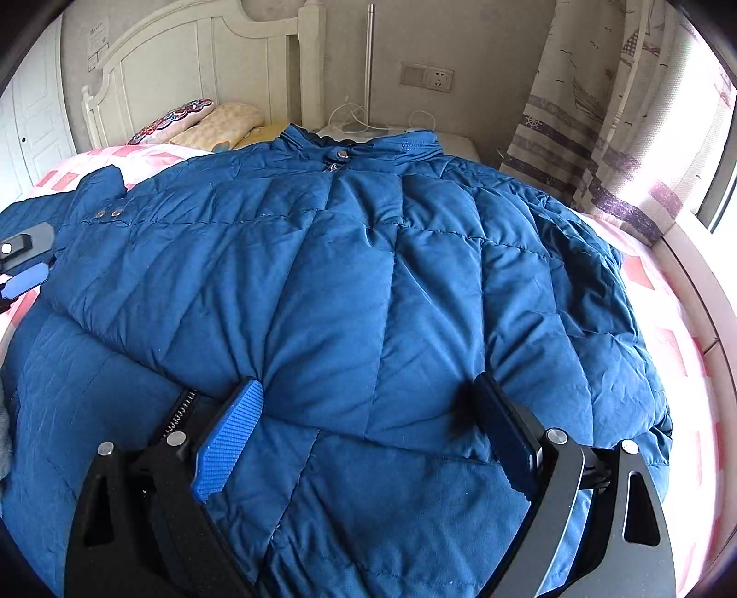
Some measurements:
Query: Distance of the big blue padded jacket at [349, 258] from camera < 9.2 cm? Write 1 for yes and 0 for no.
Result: 0
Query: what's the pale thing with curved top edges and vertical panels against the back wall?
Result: it's the headboard of a bed.
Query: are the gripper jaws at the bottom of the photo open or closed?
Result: wide open
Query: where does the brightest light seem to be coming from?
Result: the window on the right
